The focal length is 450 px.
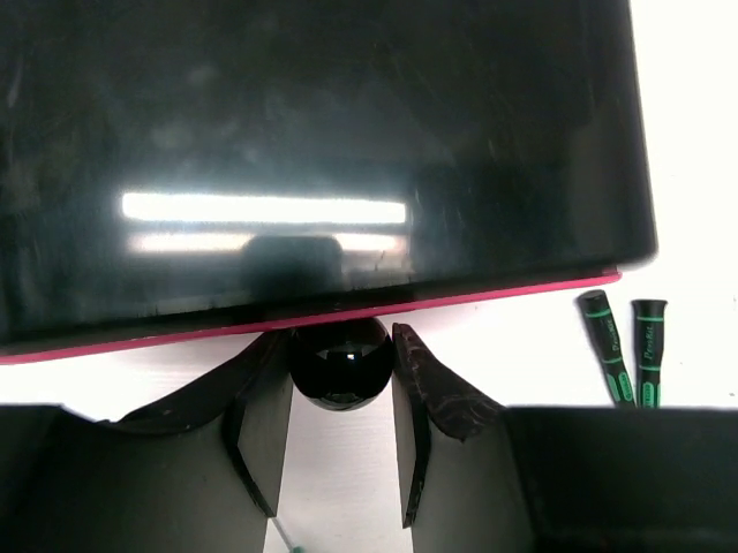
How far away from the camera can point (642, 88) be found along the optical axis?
328 mm

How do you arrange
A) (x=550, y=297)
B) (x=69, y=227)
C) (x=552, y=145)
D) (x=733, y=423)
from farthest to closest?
(x=550, y=297)
(x=552, y=145)
(x=69, y=227)
(x=733, y=423)

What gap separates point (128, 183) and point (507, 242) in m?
0.08

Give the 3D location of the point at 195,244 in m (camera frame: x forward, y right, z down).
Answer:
(0.093, -0.034, -0.007)

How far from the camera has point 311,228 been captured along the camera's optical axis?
0.10m

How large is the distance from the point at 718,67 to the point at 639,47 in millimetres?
69

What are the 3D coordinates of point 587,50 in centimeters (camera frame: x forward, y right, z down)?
(11.5, 5.9, -6.0)

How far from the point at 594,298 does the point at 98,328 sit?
0.980 feet

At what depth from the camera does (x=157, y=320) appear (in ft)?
0.31

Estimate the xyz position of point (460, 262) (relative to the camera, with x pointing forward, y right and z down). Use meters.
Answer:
(0.105, 0.023, -0.004)

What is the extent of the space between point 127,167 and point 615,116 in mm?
117

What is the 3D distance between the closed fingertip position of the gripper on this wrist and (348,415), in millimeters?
152

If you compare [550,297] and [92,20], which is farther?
[550,297]

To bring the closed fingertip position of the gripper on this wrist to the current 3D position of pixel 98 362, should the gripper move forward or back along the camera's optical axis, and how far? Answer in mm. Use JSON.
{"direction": "forward", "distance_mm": 110}

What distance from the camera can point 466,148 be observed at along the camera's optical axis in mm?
105

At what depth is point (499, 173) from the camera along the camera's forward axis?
0.11 meters

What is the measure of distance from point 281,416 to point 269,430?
0.02 m

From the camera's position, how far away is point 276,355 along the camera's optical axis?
11.4 centimetres

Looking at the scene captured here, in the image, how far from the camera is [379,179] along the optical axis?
0.10m

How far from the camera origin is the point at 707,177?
338 mm

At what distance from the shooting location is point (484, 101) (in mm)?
107

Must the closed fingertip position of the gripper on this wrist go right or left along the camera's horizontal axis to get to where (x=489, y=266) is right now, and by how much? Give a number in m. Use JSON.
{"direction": "right", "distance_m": 0.036}

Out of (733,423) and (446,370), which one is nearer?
(733,423)

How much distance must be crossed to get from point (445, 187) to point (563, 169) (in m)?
0.03

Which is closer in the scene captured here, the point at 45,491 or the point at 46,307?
the point at 45,491

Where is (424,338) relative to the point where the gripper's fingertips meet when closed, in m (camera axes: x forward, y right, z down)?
(0.146, 0.047, 0.021)

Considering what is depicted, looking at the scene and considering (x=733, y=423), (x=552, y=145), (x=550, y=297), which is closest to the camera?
(x=733, y=423)
